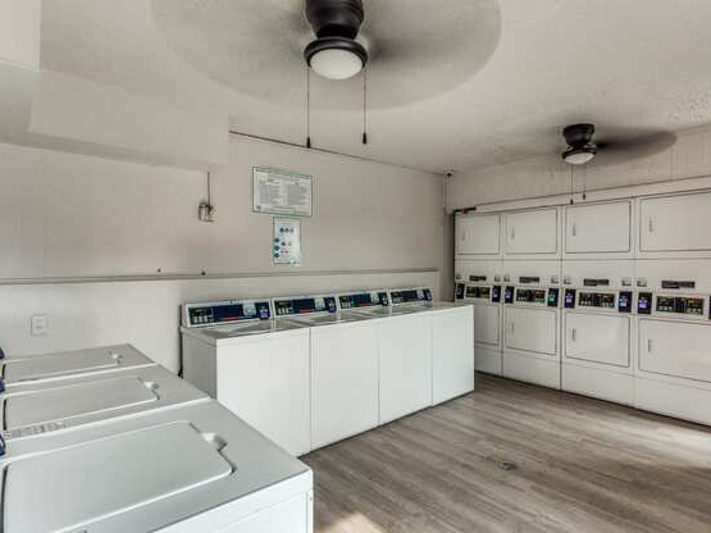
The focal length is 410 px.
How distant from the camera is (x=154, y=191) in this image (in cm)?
296

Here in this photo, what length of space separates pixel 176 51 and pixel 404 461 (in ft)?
8.78

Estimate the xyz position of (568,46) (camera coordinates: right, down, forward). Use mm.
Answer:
(1043, -1075, 1951)

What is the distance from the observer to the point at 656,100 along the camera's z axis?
257cm

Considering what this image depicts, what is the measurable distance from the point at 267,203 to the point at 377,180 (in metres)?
1.31

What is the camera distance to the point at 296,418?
109 inches

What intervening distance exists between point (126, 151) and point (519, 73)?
2389 mm

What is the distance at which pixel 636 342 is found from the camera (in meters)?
3.45

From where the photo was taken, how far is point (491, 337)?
14.8ft

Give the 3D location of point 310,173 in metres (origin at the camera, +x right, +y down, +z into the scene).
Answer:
(-0.40, -0.84, 3.75)

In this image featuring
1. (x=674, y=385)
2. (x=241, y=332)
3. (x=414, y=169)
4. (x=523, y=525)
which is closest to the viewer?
(x=523, y=525)

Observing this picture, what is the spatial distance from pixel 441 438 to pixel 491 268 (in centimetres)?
217

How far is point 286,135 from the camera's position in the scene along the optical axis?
336 cm

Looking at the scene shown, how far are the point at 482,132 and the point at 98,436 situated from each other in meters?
3.16

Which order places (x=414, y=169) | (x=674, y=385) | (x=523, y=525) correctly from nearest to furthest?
(x=523, y=525) → (x=674, y=385) → (x=414, y=169)

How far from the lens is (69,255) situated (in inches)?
104

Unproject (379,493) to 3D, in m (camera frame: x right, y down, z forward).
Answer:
(0.14, 1.28, 2.31)

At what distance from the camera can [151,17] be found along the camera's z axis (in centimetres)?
179

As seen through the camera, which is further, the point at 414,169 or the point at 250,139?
the point at 414,169

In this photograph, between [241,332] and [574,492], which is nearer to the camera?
[574,492]

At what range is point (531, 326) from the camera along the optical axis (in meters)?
4.15

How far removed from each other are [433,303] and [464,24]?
3.08 metres

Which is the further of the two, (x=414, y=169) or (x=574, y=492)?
(x=414, y=169)
